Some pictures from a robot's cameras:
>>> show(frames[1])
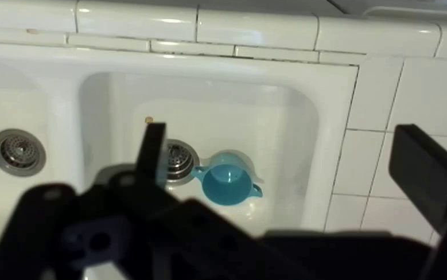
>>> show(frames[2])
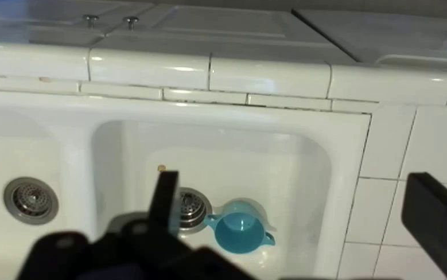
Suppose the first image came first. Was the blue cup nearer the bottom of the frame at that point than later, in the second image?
no

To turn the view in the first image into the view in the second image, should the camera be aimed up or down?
up

